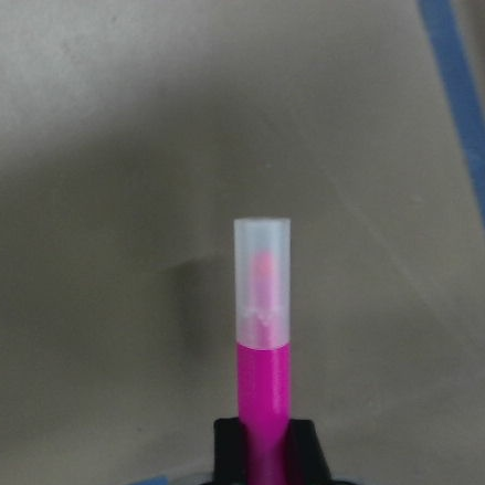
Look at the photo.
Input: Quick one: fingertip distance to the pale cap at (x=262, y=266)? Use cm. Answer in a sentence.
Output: The distance separating the pale cap at (x=262, y=266) from the fingertips is 6.1 cm.
